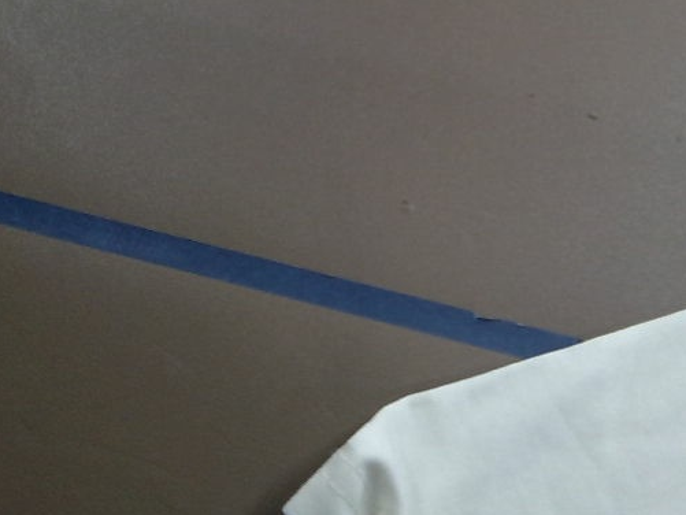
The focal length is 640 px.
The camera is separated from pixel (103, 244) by 7.5 in.
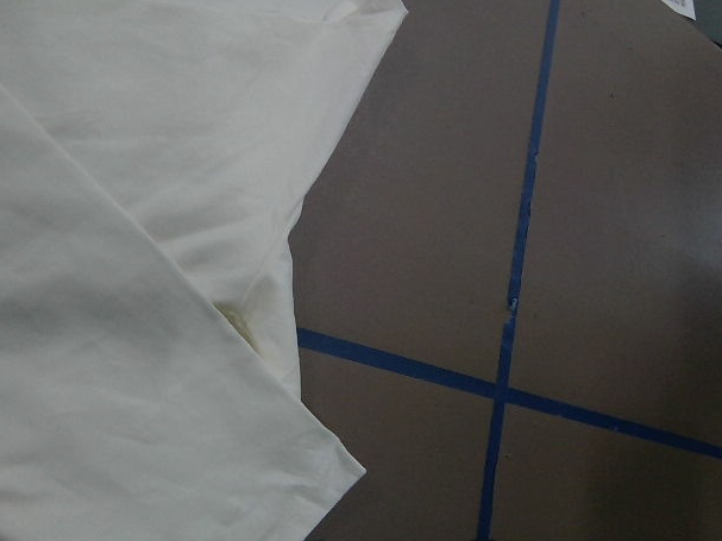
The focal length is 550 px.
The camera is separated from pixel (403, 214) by 13.4 in.
